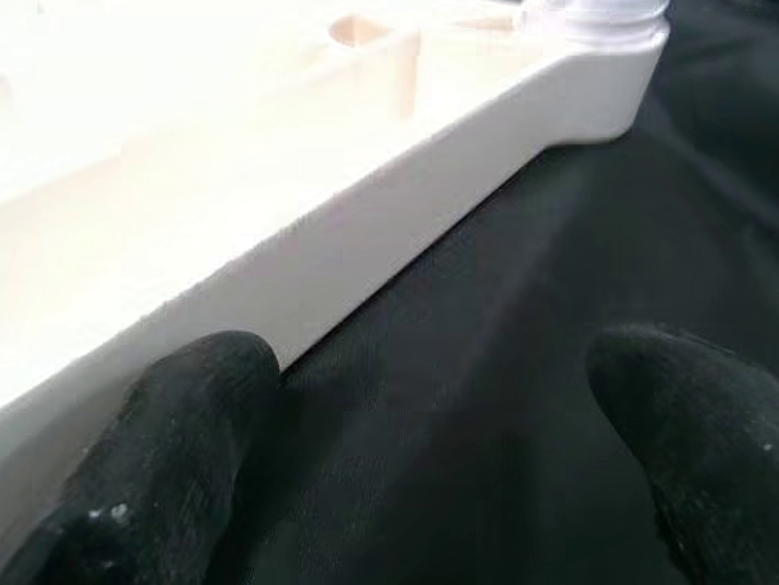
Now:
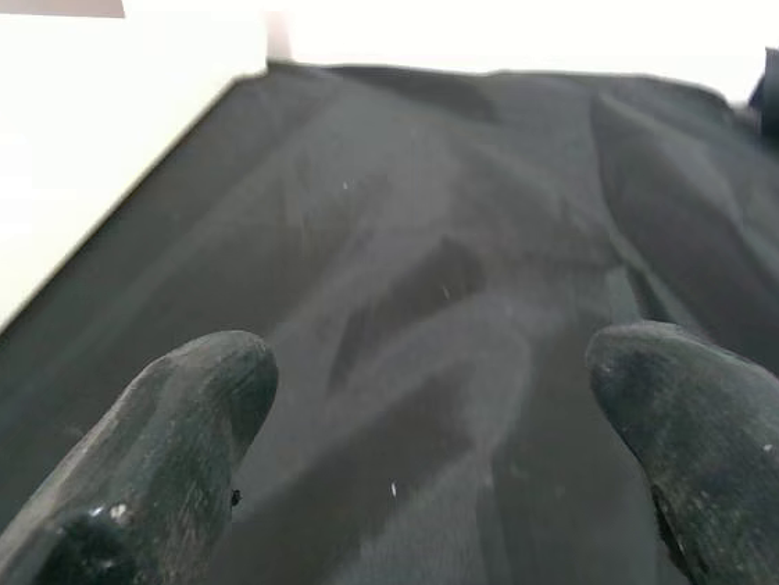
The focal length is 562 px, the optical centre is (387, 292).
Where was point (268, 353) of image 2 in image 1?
on the gripper
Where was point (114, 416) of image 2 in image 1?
on the gripper
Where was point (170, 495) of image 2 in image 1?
on the gripper
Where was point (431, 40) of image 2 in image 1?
out of view
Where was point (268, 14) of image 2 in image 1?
out of view
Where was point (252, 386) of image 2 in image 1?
on the gripper
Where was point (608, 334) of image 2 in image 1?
on the gripper
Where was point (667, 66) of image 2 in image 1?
out of view
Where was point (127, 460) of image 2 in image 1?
on the gripper
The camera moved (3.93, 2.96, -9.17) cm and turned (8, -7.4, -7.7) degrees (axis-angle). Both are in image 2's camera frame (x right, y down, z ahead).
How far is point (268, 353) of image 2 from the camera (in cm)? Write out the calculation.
Match in image 1: it moves with the camera, so can't triangulate
Depth ≈ 10.2 cm
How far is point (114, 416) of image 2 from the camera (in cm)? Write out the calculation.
Match in image 1: it moves with the camera, so can't triangulate
Depth ≈ 7.0 cm
